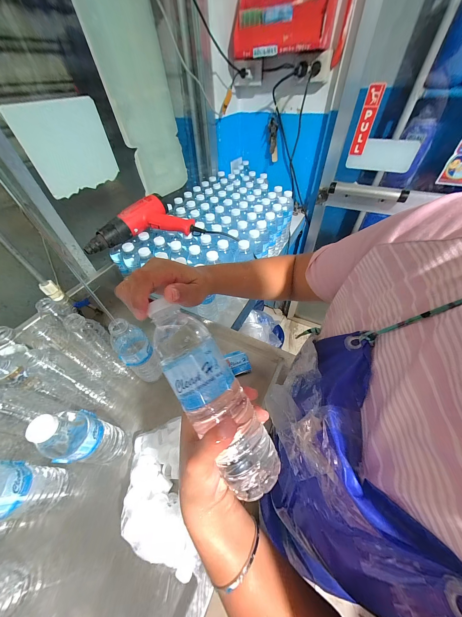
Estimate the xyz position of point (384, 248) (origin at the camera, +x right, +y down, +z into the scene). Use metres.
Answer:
(0.162, -0.063, 0.217)

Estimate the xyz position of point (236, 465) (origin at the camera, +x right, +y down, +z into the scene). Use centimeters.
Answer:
(0.5, 15.8, 20.6)

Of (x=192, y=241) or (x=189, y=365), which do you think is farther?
(x=192, y=241)

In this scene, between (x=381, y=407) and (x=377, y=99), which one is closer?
(x=381, y=407)

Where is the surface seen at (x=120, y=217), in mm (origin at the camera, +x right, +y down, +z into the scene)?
(-311, -256, 579)

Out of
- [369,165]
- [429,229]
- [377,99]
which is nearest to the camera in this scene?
[429,229]

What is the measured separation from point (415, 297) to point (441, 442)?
0.112 m

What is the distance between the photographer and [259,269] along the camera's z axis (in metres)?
0.354

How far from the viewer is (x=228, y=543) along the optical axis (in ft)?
0.636

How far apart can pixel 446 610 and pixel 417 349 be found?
0.143 metres

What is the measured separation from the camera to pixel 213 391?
191 mm

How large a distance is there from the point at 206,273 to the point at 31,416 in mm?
415

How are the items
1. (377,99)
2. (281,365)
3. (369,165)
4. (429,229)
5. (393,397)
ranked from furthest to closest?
(369,165) → (377,99) → (281,365) → (429,229) → (393,397)

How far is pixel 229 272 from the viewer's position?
31.3 centimetres

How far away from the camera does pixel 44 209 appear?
49.2 centimetres

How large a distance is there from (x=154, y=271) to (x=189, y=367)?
0.096 m

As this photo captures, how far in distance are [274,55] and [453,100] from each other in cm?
135.7

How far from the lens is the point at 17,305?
1.769 feet

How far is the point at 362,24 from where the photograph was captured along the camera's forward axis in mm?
639

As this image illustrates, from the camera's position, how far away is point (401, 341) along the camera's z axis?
178 millimetres

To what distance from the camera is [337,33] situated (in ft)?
2.196

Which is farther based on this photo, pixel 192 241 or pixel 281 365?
pixel 192 241

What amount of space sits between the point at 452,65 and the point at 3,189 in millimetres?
2218
